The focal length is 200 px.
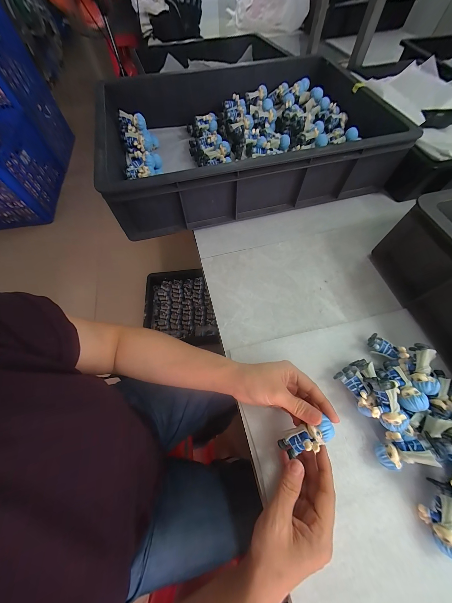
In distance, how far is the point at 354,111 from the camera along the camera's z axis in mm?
505

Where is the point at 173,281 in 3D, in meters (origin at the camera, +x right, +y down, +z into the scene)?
(-0.315, -0.116, 1.222)

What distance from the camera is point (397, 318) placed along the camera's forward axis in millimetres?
346

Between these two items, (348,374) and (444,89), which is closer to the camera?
(348,374)

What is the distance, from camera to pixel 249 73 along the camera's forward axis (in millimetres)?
609

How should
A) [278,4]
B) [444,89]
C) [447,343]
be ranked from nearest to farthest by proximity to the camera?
[447,343]
[444,89]
[278,4]

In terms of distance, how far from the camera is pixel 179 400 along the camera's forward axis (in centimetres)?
45.0

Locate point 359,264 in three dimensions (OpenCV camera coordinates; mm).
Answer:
(264, -73, 404)

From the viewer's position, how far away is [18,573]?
128 mm

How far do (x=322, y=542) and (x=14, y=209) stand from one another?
227.2 centimetres

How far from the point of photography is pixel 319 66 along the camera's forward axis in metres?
0.55

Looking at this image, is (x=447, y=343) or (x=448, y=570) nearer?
(x=448, y=570)

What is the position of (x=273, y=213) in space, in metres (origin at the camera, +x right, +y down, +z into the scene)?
(0.106, -0.194, 0.453)

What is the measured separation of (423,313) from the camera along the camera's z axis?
32.9cm

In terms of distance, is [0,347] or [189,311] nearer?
[0,347]

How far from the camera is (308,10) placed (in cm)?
107.7

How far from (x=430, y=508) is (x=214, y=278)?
1.325 ft

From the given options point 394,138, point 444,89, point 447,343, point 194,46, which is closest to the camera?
point 447,343

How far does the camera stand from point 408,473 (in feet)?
0.82

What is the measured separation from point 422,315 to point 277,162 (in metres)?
0.35

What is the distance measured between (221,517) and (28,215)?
2158 mm

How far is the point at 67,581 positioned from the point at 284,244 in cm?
48.4

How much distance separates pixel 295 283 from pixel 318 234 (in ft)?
0.46
